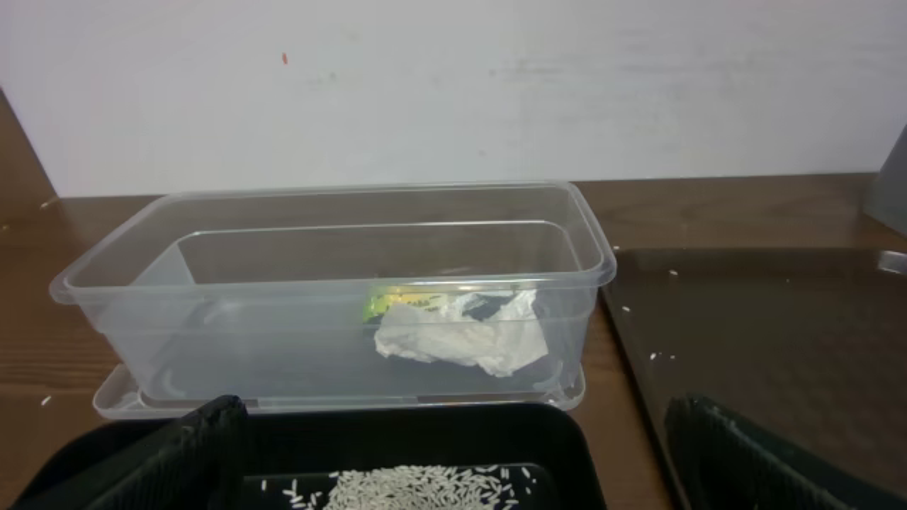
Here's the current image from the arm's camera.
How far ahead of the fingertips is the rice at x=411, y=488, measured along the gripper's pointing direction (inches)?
3.9 inches.
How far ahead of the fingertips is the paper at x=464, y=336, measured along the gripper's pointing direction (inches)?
6.1 inches.
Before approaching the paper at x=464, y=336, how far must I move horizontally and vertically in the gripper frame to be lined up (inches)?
Right by 0.2 inches / down by 3.6 inches.
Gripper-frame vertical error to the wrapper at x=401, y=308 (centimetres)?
Down by 6.7 centimetres.
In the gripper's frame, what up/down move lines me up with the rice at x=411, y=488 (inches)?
Down by 6.1 inches.
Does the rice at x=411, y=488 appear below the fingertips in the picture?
Yes.
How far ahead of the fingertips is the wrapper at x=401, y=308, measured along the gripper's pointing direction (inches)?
5.7 inches.
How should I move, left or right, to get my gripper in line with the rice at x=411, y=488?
Left.
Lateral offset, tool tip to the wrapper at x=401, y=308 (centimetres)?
Left by 3.1 centimetres.
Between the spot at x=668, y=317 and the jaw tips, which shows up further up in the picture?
The spot at x=668, y=317.
